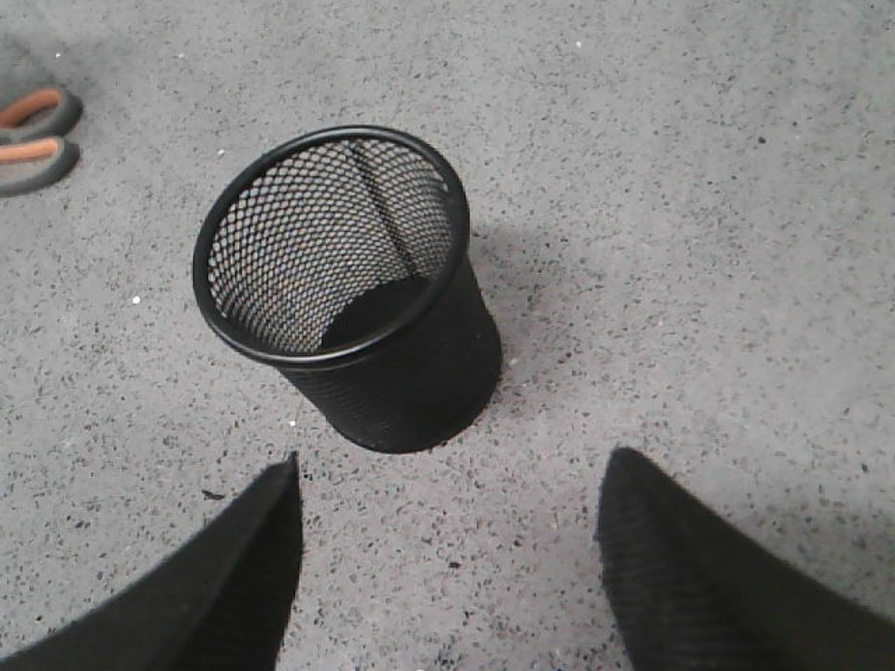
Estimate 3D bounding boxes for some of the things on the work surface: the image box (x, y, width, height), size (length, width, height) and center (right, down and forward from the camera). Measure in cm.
black mesh pen holder: [193, 127, 308, 326], [8.6, 8.4, 9.5], [-2.7, -0.9, 24.9] cm

